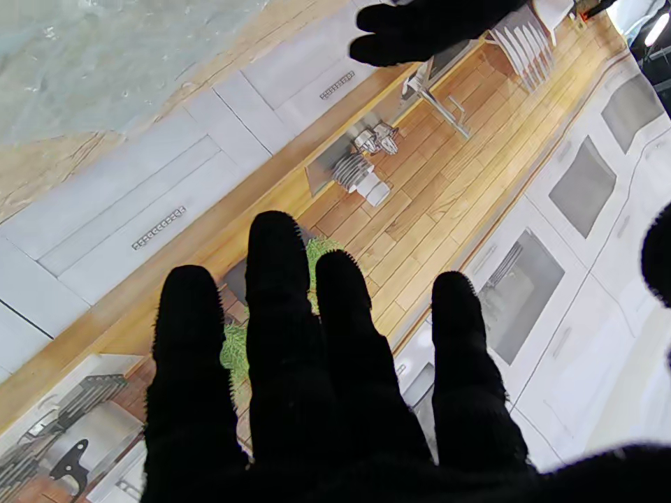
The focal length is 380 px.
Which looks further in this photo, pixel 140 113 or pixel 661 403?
pixel 661 403

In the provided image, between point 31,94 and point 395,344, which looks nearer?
point 31,94

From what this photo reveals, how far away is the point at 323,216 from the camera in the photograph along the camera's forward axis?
58.2 cm

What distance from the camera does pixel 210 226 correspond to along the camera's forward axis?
54.1 centimetres

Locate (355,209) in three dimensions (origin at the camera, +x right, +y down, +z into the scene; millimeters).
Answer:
(33, -65, 596)

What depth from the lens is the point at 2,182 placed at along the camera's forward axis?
371mm

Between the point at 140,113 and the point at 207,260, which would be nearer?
the point at 140,113

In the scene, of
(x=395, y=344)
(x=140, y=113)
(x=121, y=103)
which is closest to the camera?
(x=121, y=103)

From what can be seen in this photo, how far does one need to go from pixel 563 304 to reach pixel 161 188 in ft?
2.300

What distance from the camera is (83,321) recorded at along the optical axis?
0.486 metres

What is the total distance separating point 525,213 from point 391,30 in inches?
21.26

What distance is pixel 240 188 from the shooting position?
558mm

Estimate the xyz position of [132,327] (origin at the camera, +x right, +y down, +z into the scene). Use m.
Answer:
(-0.252, 0.096, 0.502)

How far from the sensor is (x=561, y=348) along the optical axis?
0.667 metres

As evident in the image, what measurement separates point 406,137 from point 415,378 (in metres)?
0.399

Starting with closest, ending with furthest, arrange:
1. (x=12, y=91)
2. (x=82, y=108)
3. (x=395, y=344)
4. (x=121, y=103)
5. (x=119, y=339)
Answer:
1. (x=12, y=91)
2. (x=82, y=108)
3. (x=121, y=103)
4. (x=119, y=339)
5. (x=395, y=344)

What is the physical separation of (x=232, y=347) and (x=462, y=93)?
59.7 centimetres

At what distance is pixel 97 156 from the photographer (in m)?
0.468

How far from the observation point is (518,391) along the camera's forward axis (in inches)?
24.66

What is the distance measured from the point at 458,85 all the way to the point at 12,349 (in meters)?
0.769

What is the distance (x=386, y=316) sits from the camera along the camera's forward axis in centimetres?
58.1

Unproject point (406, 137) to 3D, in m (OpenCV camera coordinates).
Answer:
(0.124, -0.196, 0.650)

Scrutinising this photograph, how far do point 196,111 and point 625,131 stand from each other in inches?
36.37
